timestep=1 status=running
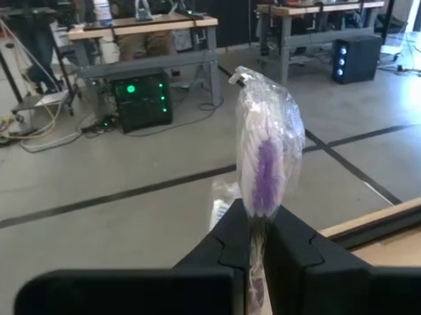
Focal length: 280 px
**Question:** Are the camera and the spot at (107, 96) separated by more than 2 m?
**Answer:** yes

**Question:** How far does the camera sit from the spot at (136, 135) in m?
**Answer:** 2.72

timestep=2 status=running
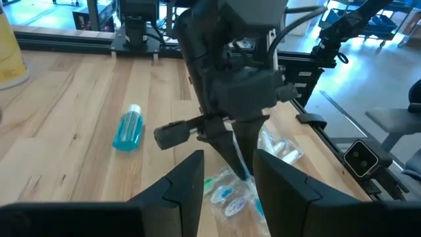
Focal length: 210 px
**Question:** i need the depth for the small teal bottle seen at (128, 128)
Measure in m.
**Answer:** 0.32

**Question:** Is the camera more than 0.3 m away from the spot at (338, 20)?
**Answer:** yes

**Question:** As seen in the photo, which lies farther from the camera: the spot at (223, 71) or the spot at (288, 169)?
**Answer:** spot at (223, 71)

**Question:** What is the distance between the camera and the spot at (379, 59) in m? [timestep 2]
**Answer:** 3.83

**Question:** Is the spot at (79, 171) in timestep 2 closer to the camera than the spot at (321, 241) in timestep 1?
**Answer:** no

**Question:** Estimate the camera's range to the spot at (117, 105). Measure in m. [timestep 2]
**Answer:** 0.40

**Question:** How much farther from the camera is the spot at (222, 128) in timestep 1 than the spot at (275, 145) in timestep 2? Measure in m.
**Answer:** 2.34

